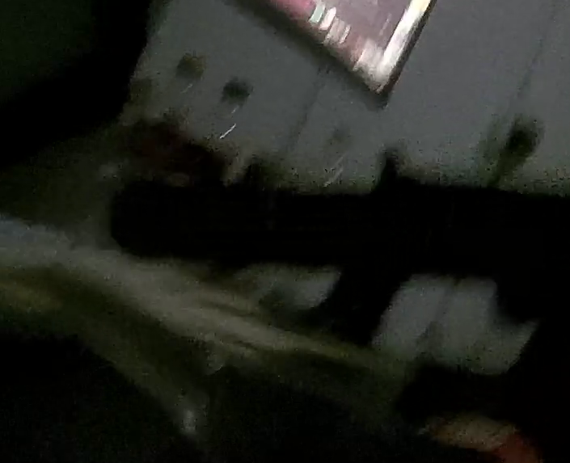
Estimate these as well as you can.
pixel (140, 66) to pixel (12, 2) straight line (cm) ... 16.1
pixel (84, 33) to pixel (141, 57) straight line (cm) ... 8.3
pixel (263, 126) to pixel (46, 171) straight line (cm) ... 28.1
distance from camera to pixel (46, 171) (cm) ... 54.7
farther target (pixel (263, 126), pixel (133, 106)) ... pixel (263, 126)
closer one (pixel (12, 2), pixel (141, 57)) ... pixel (12, 2)
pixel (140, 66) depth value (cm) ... 61.5
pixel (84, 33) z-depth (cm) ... 54.1
